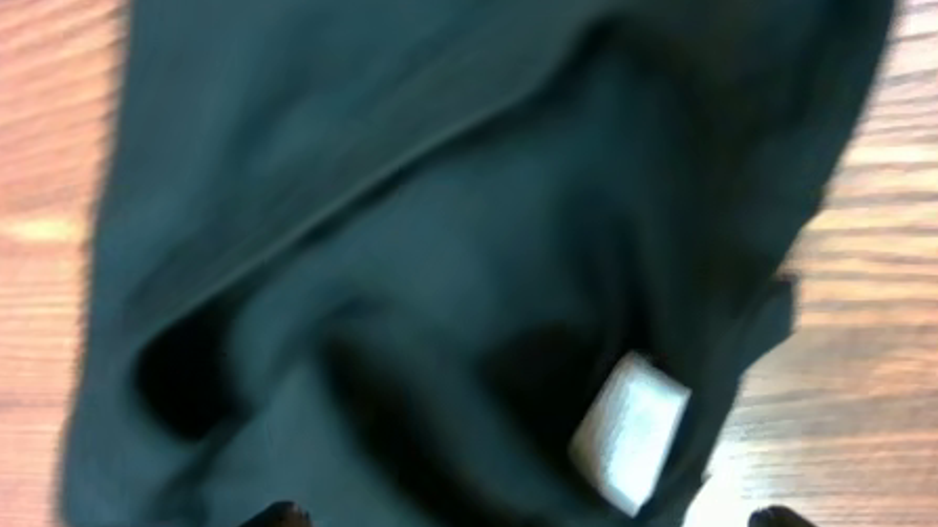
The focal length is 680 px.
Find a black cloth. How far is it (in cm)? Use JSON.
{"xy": [483, 124], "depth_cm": 19.8}
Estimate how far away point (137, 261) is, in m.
0.239
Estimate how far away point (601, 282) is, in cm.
20.4
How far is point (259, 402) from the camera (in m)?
0.231
